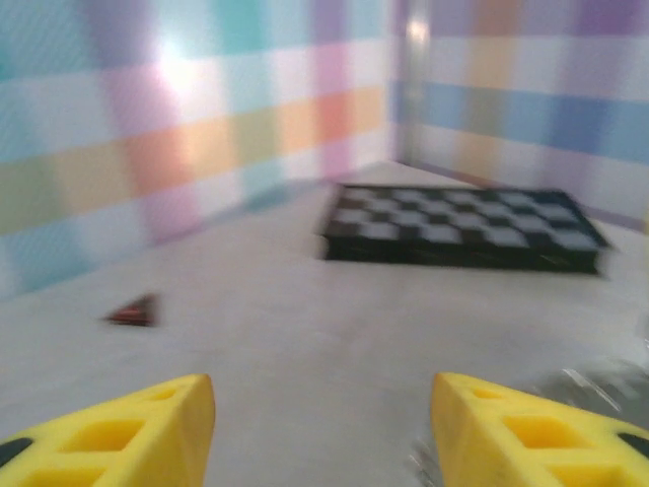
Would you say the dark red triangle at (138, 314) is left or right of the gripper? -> Looks like left.
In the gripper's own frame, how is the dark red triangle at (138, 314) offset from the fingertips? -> The gripper should go 21.2 cm left, 20.5 cm down and 31.6 cm forward.
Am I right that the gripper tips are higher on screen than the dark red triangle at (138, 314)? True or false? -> False.
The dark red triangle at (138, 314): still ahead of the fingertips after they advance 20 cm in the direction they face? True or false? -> true
